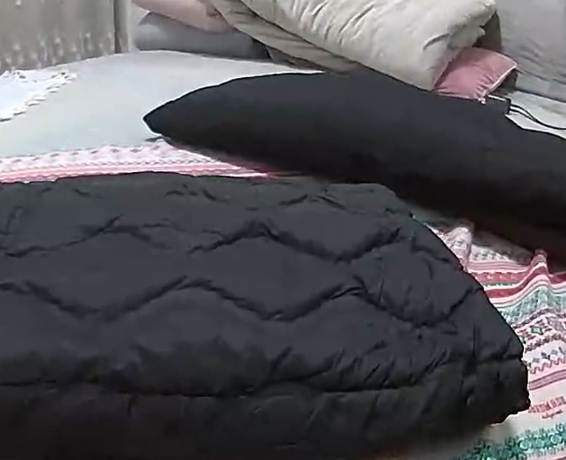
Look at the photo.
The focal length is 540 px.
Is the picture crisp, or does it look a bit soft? It looks a bit soft, with fine details smeared.
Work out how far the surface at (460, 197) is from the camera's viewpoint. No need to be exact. 54 cm
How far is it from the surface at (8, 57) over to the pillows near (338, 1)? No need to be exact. 173 cm
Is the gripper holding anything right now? No gripper is visible in the photo, so nothing can be seen being held.
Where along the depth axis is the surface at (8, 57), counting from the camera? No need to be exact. 234 cm
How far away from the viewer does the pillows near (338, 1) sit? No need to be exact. 147 cm
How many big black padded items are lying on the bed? There are two.
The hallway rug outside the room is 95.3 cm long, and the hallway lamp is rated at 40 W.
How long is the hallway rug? The hallway rug is 95.3 cm long.
